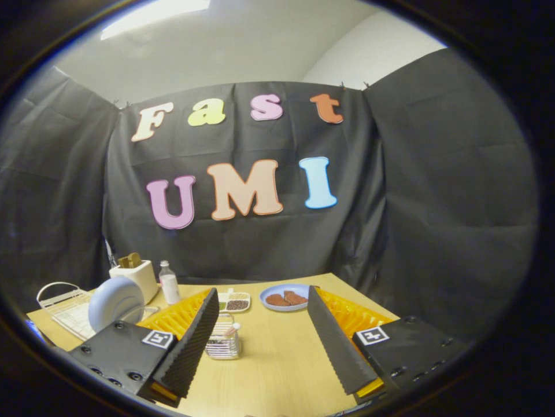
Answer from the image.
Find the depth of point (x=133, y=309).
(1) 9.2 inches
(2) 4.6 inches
(1) 9.2 inches
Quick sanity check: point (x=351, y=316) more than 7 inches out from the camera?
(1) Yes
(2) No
(2) No
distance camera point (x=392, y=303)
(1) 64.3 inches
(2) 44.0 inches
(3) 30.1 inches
(3) 30.1 inches
